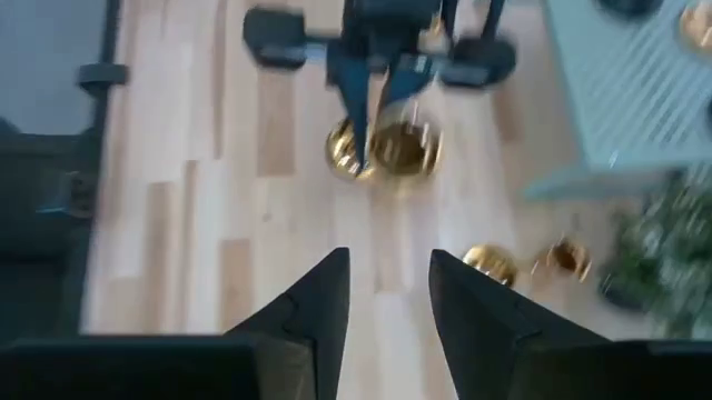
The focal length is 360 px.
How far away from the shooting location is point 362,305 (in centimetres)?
40.8

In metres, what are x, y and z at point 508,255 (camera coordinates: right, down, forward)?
(0.183, 0.062, 0.430)

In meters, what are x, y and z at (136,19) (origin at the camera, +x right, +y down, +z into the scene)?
(-0.302, -0.252, 0.488)

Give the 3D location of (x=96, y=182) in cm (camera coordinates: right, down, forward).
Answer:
(-31.1, -2.5, 42.6)

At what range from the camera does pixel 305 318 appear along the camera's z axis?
0.064 meters

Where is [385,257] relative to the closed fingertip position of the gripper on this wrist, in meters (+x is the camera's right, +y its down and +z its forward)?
(0.023, 0.045, 0.314)

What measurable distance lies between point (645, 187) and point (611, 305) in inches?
6.56

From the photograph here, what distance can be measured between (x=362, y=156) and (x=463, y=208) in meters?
0.227

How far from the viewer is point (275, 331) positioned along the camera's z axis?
0.195 ft

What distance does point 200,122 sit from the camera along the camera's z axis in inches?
17.89

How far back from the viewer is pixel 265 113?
0.462 meters

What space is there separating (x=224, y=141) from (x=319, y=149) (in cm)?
12.0

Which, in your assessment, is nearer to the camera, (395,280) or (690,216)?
(690,216)

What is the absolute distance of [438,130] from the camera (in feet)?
1.529

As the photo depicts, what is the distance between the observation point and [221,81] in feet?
1.543

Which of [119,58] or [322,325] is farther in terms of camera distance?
[119,58]

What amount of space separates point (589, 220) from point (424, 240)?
21.1cm

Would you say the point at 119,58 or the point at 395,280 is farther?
the point at 119,58

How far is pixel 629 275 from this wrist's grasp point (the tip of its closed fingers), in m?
0.297

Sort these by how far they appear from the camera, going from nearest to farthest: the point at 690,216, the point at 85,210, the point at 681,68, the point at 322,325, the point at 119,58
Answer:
the point at 322,325 < the point at 690,216 < the point at 681,68 < the point at 85,210 < the point at 119,58

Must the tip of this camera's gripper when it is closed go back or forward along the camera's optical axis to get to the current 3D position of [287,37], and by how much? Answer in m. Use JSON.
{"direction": "forward", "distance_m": 0.127}

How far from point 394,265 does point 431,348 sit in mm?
100

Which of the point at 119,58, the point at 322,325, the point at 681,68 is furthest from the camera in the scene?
the point at 119,58

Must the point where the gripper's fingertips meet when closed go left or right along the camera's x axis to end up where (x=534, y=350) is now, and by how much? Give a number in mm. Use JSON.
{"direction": "right", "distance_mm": 16}

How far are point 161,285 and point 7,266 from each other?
0.551 ft

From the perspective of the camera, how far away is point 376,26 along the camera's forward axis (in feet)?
0.752

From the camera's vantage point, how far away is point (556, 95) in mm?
489
